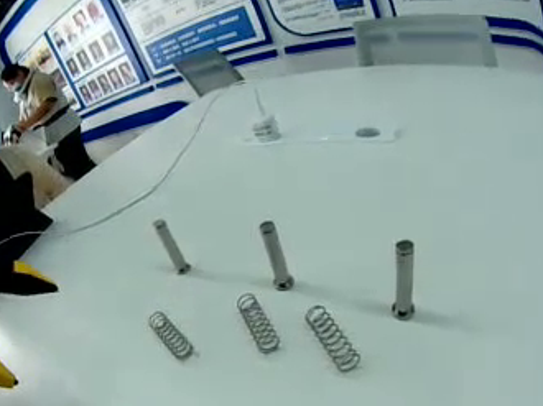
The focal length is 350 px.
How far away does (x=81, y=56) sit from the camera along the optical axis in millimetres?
2961

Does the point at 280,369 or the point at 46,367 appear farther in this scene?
the point at 46,367

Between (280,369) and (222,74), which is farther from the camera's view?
(222,74)

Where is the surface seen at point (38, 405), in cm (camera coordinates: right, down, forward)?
(-19.7, 16.9, 21.0)

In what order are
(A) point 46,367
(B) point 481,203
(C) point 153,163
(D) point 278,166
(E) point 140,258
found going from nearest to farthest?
(A) point 46,367
(B) point 481,203
(E) point 140,258
(D) point 278,166
(C) point 153,163

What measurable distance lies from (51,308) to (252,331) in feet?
0.868

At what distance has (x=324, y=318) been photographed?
22.5 cm

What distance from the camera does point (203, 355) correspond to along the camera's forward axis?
0.230 meters

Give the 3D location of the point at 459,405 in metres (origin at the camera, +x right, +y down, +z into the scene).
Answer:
(0.115, 0.104, 0.153)

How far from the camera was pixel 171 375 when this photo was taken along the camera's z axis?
0.718ft

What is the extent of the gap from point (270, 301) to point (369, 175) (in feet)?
0.696

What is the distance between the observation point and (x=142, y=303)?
0.301 meters

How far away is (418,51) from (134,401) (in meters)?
1.078

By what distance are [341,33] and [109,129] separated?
261.2 centimetres

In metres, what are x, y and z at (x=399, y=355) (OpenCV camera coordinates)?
(0.085, 0.091, 0.195)

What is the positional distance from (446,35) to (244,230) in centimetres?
90.2

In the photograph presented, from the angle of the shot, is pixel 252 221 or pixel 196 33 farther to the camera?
pixel 196 33

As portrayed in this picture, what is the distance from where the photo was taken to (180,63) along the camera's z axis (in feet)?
6.264

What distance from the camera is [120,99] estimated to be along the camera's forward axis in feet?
10.218

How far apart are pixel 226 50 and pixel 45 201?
6.285 ft

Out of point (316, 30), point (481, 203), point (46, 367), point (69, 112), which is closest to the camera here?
point (46, 367)

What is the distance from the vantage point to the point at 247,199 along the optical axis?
1.388ft

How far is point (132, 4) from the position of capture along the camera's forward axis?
241.1cm
